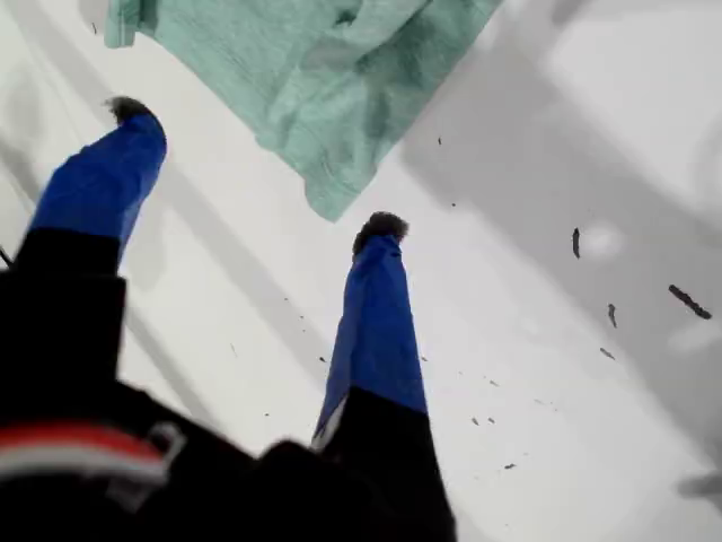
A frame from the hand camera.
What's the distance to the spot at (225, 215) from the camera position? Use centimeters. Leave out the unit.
31.7
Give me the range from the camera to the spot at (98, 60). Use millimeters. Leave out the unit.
334
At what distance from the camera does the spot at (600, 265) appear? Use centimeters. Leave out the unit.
19.7
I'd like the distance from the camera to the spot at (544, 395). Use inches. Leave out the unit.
9.1
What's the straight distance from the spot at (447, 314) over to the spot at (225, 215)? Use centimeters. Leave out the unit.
14.5
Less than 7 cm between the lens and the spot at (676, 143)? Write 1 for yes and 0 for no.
0
